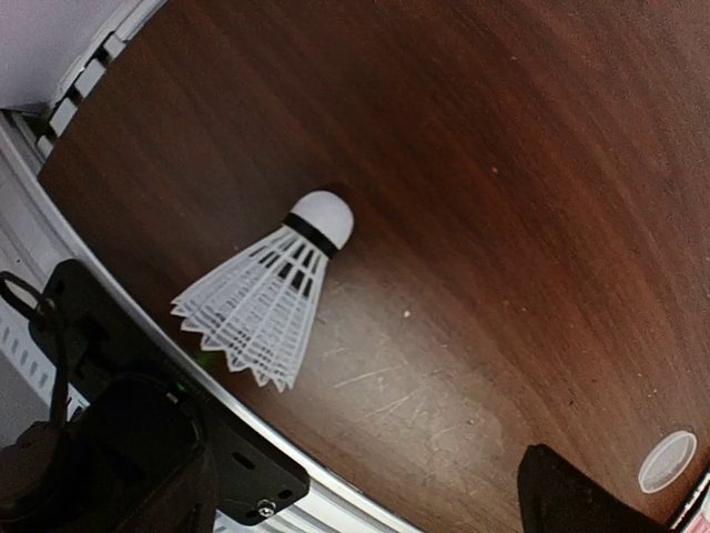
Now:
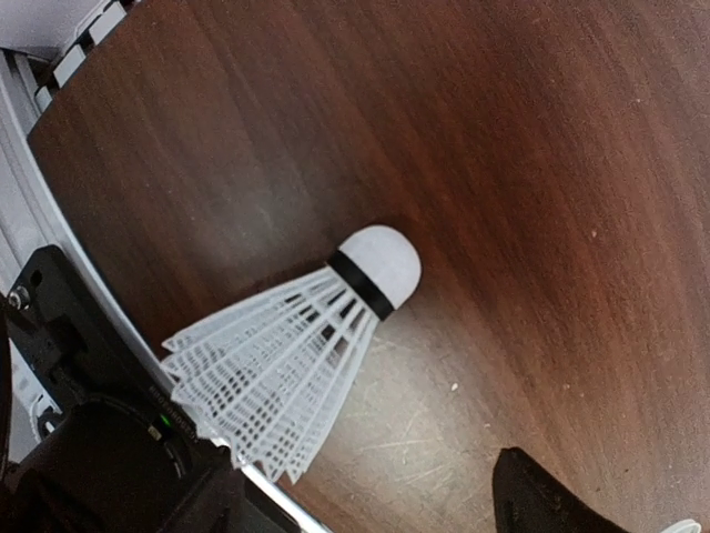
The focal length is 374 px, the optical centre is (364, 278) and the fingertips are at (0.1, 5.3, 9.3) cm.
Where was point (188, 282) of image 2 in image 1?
[184, 265]
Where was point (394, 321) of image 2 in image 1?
[345, 264]
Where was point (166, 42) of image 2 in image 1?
[142, 87]
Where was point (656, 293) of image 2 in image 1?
[568, 211]
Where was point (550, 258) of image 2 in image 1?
[462, 195]
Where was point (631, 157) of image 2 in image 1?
[515, 103]
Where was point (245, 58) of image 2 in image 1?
[205, 91]
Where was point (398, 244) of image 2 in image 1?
[331, 199]
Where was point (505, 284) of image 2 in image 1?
[428, 223]
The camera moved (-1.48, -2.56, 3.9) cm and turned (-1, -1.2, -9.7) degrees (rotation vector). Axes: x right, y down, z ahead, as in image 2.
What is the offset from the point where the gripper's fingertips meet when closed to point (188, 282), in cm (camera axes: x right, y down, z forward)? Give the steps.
Match in image 1: (184, 265)
Lens distortion: large, but it has little effect on this depth
Corrected for the turn = (184, 265) rotated by (1, 1.2, 9.7) degrees = (199, 229)
Shift in y = 229 - 282 = -53 px
Pixels from centre = 229 - 278 = -49 px
Depth = (focal length · move down - pixels from centre · move ahead) / shift = (374 · (-2.56) - (-49) · 3.9) / (-53) = (-957.44 - (-191.1)) / (-53) = -766.34 / (-53) = 14.5 cm
Right of the camera ≈ -7.4 cm
Down from the camera ≈ 0.2 cm
Offset = (right, down, depth) - fingertips = (-7.4, 0.2, 14.5) - (0.1, 5.3, 9.3) = (-7.5, -5.1, 5.2) cm
If I closed now, would that point be between the fingertips? no
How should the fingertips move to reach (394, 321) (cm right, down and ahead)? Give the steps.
Match in image 1: (345, 264)
Lens distortion: small
Corrected for the turn = (345, 264) rotated by (1, 1.2, 9.7) degrees = (356, 255)
Shift in y = 255 - 321 = -66 px
Pixels from centre = 255 - 278 = -23 px
Depth = (focal length · move down - pixels from centre · move ahead) / shift = (374 · (-2.56) - (-23) · 3.9) / (-66) = (-957.44 - (-89.7)) / (-66) = -867.74 / (-66) = 13.1 cm
Right of the camera = (x - centre x) · depth / focal length = (394 - 364) · 13.1 / 374 = 1.1 cm
Down from the camera = (y - centre y) · depth / focal length = (321 - 278) · 13.1 / 374 = 1.5 cm
Offset = (right, down, depth) - fingertips = (1.1, 1.5, 13.1) - (0.1, 5.3, 9.3) = (1.0, -3.8, 3.8) cm
If I closed now, would that point be between the fingertips? no
